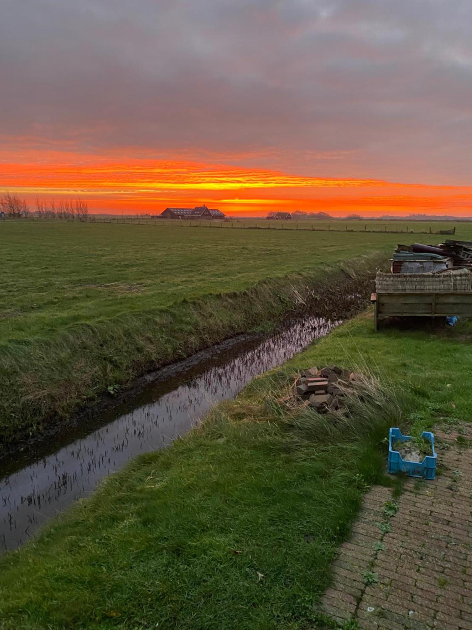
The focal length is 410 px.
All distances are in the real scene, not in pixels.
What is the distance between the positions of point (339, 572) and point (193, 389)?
753cm

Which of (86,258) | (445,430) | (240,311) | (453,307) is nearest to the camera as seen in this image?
(445,430)

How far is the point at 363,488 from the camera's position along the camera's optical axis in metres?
5.05

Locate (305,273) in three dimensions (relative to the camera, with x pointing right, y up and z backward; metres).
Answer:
(3.94, 2.33, -23.33)

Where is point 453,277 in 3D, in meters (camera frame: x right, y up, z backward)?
(6.98, 1.20, -13.16)

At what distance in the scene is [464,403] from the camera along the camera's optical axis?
719 centimetres

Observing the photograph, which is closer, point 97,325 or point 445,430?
point 445,430

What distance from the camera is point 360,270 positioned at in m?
28.9

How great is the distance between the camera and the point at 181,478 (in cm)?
577

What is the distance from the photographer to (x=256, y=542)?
427 cm

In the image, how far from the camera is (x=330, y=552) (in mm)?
4066

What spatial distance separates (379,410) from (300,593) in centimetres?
373

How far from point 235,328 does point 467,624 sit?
1284cm

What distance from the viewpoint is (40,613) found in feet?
11.9

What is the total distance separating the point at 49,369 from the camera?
9750 millimetres

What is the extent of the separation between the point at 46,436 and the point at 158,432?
234 cm

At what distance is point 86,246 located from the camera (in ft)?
115

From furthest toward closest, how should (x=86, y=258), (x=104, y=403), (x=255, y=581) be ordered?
(x=86, y=258), (x=104, y=403), (x=255, y=581)

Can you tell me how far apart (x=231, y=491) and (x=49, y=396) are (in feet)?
19.0

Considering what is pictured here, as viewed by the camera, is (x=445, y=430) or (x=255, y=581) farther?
(x=445, y=430)

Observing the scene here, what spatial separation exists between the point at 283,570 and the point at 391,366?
21.9 ft

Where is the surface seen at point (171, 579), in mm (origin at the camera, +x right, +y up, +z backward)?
(-609, -2502, -3891)

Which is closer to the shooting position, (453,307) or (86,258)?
(453,307)
